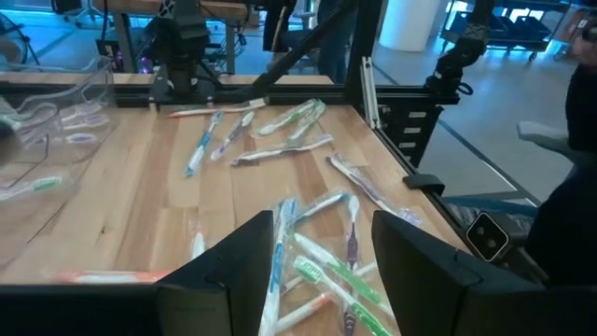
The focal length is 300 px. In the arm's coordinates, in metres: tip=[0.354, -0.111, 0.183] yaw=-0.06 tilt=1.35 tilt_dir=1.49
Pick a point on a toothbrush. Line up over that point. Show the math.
Toothbrush: at (308, 269)
Spot straight below the gripper: below the picture
Gap right in the picture ≈ 0.008 m
Gap up in the picture ≈ 0.107 m
Picture right, in the arm's axes = (cos(yaw), sin(yaw)) = (cos(-0.06), sin(-0.06)) = (0.998, -0.060)
Picture up, in the arm's axes = (-sin(yaw), cos(yaw)) = (0.060, 0.998)
Move = gap right × picture right + gap up × picture up = 0.008 × (0.998, -0.060) + 0.107 × (0.060, 0.998) = (0.014, 0.106) m
New position = tip + move = (0.354, -0.111) + (0.014, 0.106) = (0.368, -0.005) m
Length of the move = √(0.014² + 0.106²) = 0.107 m
Already lined up (within 0.02 m)? 0.107 ≥ 0.02, so no
